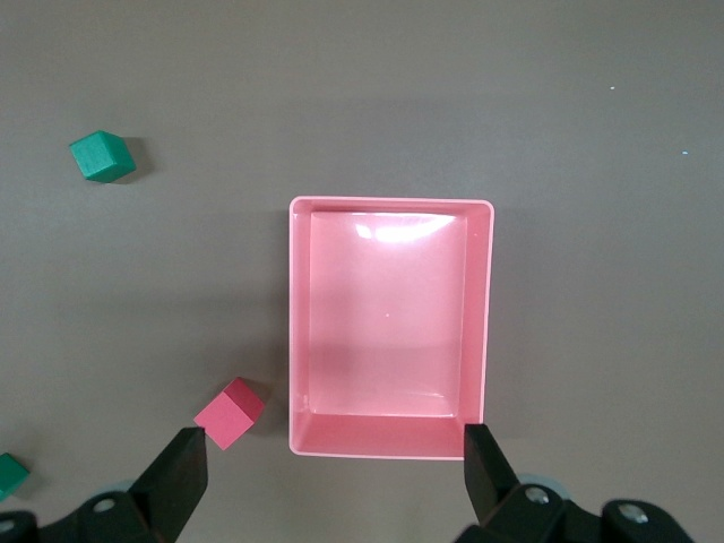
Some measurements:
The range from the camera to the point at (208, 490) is 0.664 metres.
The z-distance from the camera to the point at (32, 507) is 0.675 metres.
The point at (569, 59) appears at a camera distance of 0.581 metres.
